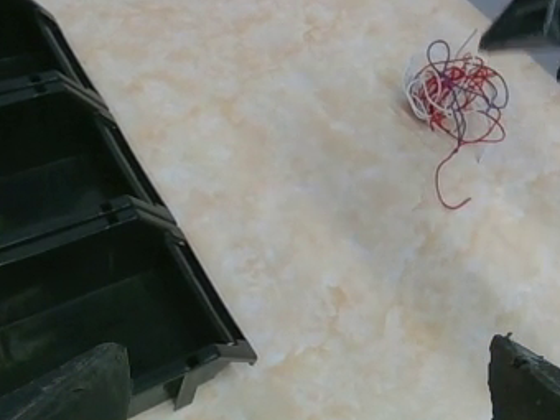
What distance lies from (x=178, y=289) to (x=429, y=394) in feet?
0.690

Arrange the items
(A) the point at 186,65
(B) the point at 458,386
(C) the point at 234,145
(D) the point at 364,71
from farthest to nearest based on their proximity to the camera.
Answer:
(D) the point at 364,71 > (A) the point at 186,65 > (C) the point at 234,145 > (B) the point at 458,386

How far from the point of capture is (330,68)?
0.681 metres

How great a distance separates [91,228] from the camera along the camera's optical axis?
16.57 inches

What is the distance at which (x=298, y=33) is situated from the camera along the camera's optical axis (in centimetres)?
70.1

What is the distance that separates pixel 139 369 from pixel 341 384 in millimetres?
151

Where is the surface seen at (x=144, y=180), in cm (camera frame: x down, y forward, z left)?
(-2.2, 50.1, 10.4)

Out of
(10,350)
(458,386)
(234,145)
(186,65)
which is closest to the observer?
(10,350)

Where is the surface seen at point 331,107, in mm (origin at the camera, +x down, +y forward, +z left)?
(-100, 649, -52)

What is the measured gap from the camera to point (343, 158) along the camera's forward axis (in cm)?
61.3

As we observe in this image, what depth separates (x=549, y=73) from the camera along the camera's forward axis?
0.768 meters

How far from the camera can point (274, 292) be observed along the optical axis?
51.2cm

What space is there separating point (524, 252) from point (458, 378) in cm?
15.9

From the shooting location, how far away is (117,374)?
5.45 inches

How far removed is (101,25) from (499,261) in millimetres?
438

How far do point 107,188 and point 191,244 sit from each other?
0.261 feet

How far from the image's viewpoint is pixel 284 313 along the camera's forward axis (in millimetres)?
503

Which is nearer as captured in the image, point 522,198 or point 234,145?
point 234,145

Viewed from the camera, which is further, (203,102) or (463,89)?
(463,89)

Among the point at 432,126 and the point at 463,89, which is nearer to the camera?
the point at 432,126

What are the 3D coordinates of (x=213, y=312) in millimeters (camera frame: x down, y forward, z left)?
(71, 444, 46)

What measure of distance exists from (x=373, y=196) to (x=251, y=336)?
7.40 inches

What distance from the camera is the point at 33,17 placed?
560 millimetres
